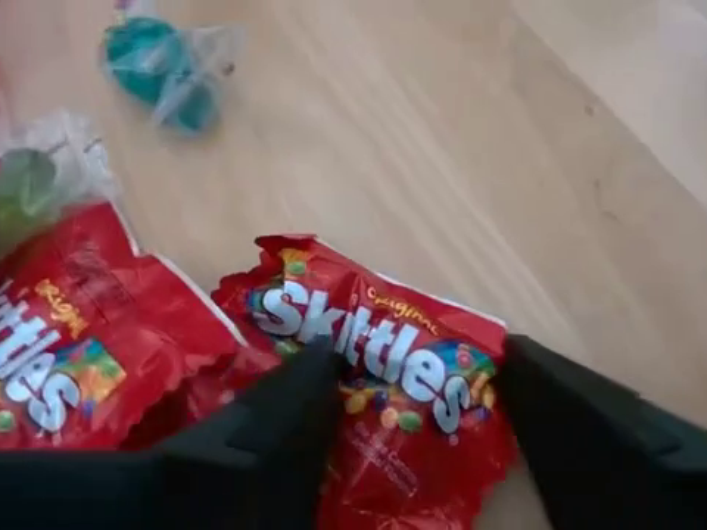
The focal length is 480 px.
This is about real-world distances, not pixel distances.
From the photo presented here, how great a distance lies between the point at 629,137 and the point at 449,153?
3.9cm

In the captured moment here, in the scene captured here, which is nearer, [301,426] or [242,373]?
[301,426]

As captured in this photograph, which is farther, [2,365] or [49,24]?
[49,24]

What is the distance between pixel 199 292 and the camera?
0.324ft

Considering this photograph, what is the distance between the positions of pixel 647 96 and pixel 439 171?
5.0cm

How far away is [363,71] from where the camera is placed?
0.11m

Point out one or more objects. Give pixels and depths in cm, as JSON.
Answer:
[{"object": "teal sweet", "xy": [168, 62], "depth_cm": 11.7}]

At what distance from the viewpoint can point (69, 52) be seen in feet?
0.41

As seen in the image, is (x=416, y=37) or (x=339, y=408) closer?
(x=339, y=408)

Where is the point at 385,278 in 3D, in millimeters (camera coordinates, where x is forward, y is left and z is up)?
(98, -7, -3)

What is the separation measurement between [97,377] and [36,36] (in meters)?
0.10

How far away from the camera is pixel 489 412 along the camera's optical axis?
0.09m

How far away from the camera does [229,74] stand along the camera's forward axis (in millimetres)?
117

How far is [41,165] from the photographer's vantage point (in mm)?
116

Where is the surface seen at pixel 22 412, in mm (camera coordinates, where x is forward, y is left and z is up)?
(95, 64, -29)

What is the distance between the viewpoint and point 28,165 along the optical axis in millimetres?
115

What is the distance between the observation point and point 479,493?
92 millimetres
